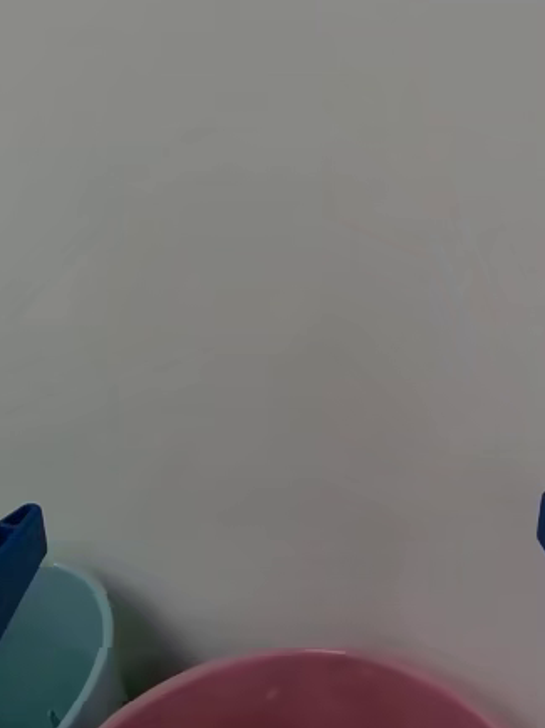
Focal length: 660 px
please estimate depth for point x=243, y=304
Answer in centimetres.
24.4 cm
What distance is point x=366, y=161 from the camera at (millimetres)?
202 mm
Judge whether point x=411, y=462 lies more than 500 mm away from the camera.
no
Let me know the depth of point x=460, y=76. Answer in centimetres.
18.0 cm
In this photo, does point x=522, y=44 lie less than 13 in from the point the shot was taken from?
yes
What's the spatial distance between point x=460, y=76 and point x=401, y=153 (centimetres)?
2.7 cm
